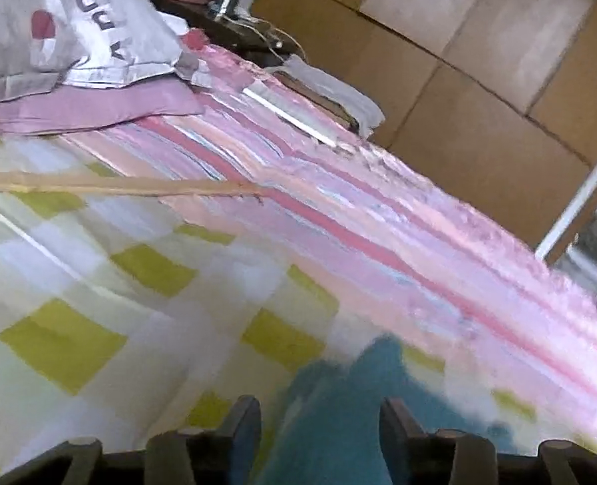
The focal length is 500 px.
Say the depth of the yellow-and-white checked bed sheet at (18, 311). I need it in inches. Reply in plain English.
In camera coordinates, the yellow-and-white checked bed sheet at (18, 311) has a depth of 9.5in.
Say the depth of the pink striped cover at (385, 231). I need it in inches. Reply in plain English.
In camera coordinates, the pink striped cover at (385, 231) has a depth of 26.3in.
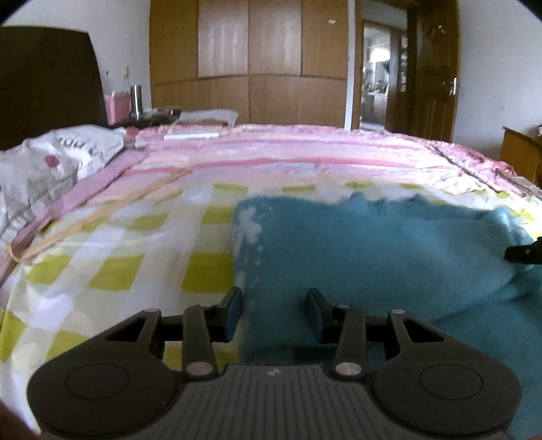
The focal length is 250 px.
Say the depth of the bed at (118, 244). I need it in inches. Reply in plain English.
In camera coordinates, the bed at (118, 244) has a depth of 10.5in.
Say the depth of the wardrobe at (250, 60). I need it in inches. Reply in plain English.
In camera coordinates, the wardrobe at (250, 60) has a depth of 70.1in.
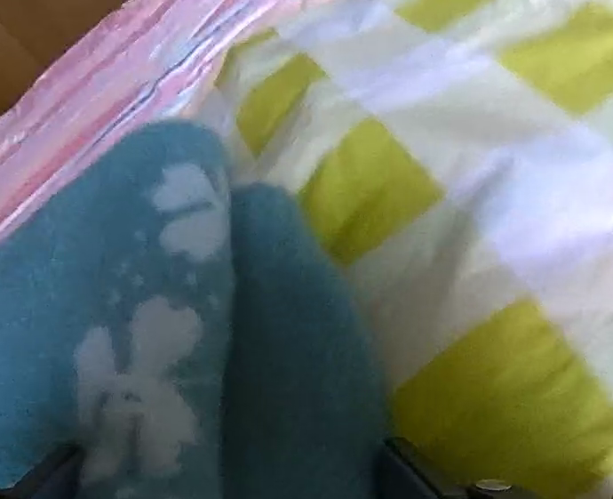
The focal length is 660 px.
Say the depth of point (568, 472). I need it in inches. Reply in plain English.
In camera coordinates, point (568, 472) has a depth of 5.2in.
Say the depth of point (427, 130). I need it in inches. Reply in plain English.
In camera coordinates, point (427, 130) has a depth of 9.6in.
